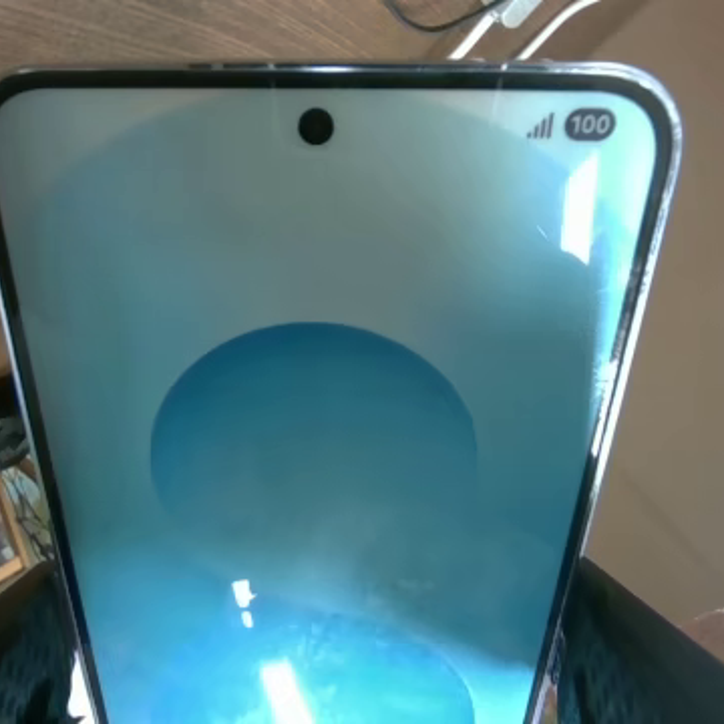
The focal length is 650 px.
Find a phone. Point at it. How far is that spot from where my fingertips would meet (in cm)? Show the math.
Where the fingertips would meet: at (307, 594), depth ~ 9.5 cm
Phone: at (326, 250), depth ~ 7.3 cm
Forward = object depth - fingertip depth = 7.3 - 9.5 = -2.2 cm
Right of the fingertips ~ 0.2 cm
Down from the fingertips ~ -4.6 cm
Distance = sqrt(forward**2 + right**2 + down**2) = sqrt((-2.2)**2 + 0.2**2 + (-4.6)**2) = 5.1 cm
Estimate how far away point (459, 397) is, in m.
0.079
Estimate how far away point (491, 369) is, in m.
0.078
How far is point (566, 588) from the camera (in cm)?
9.0
